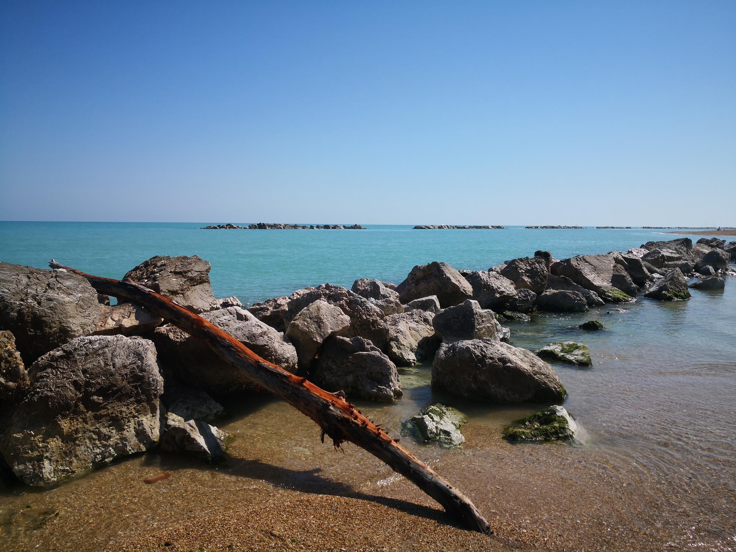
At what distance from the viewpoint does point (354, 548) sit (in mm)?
3637

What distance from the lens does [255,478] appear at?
4.86m

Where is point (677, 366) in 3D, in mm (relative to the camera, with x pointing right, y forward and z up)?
(6362, 9109, -1857)

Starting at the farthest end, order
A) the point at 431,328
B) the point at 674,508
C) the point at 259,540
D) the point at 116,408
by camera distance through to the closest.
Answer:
the point at 431,328, the point at 116,408, the point at 674,508, the point at 259,540

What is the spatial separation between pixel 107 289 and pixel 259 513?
5.10m

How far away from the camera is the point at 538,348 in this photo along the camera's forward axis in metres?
10.7

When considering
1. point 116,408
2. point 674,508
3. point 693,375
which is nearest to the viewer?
point 674,508

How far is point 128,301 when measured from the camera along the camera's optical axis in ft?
23.8

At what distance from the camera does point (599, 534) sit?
13.0 feet

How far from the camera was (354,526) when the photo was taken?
3.93 metres

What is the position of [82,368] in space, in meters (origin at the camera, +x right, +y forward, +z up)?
(-3.26, 5.07, -1.06)

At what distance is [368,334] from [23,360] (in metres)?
5.48

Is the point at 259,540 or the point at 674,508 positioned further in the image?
the point at 674,508

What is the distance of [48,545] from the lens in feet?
12.3

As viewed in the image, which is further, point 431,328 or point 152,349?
point 431,328

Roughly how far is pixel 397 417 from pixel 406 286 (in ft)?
28.0

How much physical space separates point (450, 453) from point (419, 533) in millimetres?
1706

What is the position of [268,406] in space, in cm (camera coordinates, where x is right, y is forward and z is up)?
(-154, 689, -202)

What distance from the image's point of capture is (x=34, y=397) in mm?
4805

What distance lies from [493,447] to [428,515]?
1829mm

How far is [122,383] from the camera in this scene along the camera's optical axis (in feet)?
17.2

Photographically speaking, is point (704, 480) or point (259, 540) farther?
point (704, 480)

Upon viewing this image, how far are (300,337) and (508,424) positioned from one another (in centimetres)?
355
